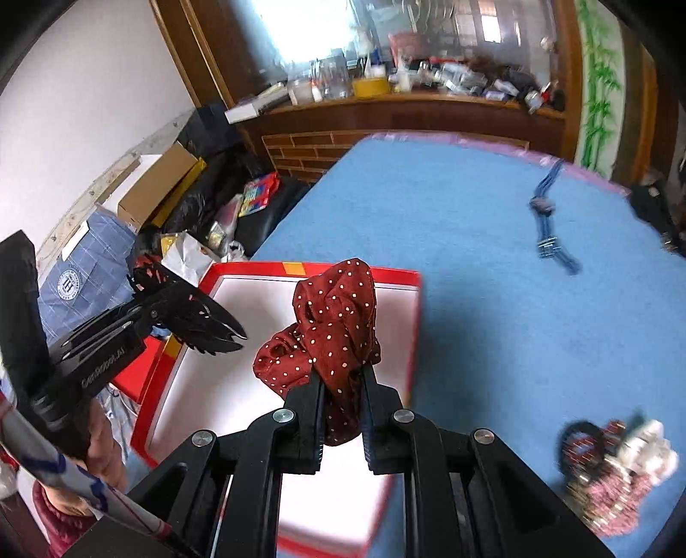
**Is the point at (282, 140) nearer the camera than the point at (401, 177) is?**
nope

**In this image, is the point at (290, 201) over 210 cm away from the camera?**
nope

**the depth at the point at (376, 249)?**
In this image, the depth of the point at (376, 249) is roughly 31.9 cm.

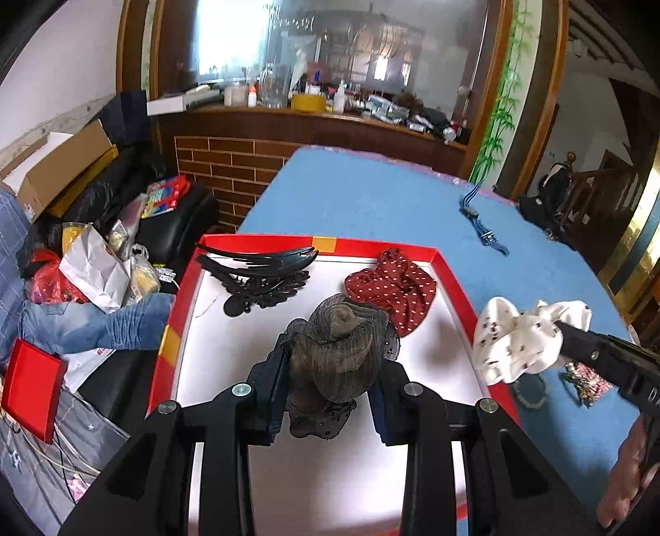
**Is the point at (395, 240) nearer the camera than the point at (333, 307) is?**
nope

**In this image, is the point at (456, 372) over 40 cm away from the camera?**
nope

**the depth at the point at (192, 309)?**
In this image, the depth of the point at (192, 309) is roughly 19.6 cm.

